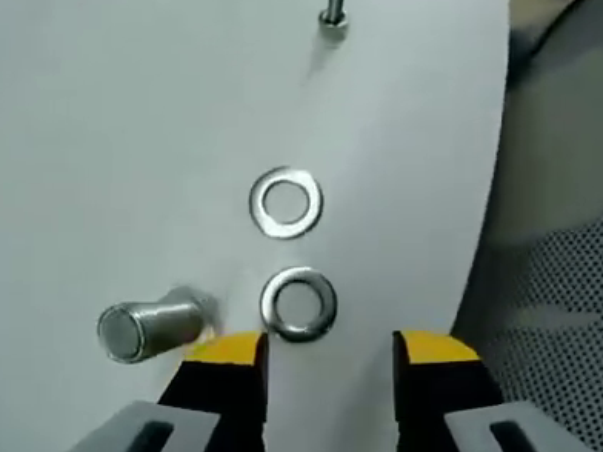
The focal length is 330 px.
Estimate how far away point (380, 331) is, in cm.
15.0
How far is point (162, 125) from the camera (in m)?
0.176
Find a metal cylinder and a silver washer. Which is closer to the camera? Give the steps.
Metal cylinder: at (136, 332), depth ≈ 8.0 cm
Silver washer: at (296, 332), depth ≈ 14.7 cm
Depths: 8.0 < 14.7
Answer: metal cylinder
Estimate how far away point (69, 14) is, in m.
0.206
